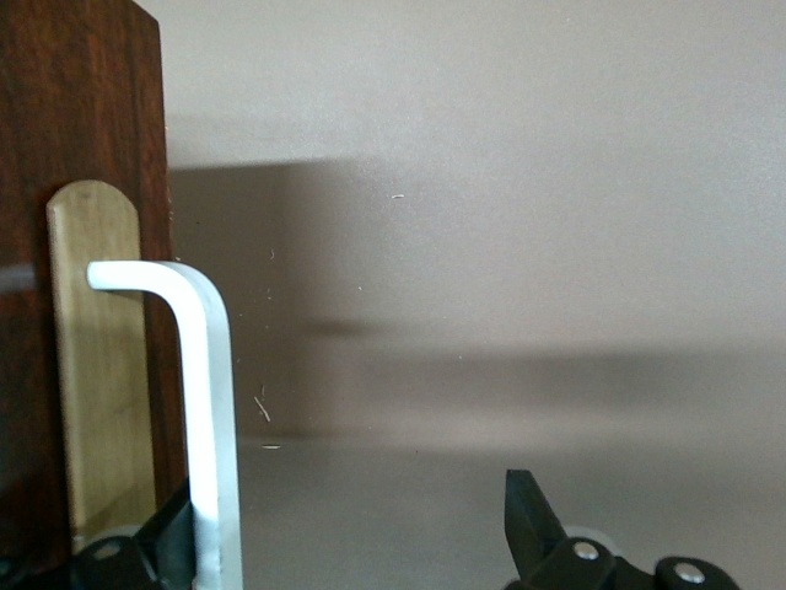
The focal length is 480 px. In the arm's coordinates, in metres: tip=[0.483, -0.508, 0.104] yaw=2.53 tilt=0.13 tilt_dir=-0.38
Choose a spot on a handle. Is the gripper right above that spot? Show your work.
Handle: at (203, 406)
Spot straight below the gripper: (403, 385)
Error right in the image ≈ -0.031 m
Error up in the image ≈ 0.041 m (as if seen from straight overhead; perspective puts the point's pixel below the landing spot)
Image right, in the arm's axes = (cos(yaw), sin(yaw)) = (cos(2.53), sin(2.53)) = (-0.819, 0.574)
Image up, in the arm's axes = (-sin(yaw), cos(yaw)) = (-0.574, -0.819)
Move = error right × image right + error up × image up = -0.031 × (-0.819, 0.574) + 0.041 × (-0.574, -0.819) = (0.002, -0.051) m
Target = tip + move = (0.483, -0.508) + (0.002, -0.051) = (0.485, -0.559) m
Length of the move = √(0.002² + (-0.051)²) = 0.051 m
Lined up (within 0.02 m)? 0.051 ≥ 0.02, so no
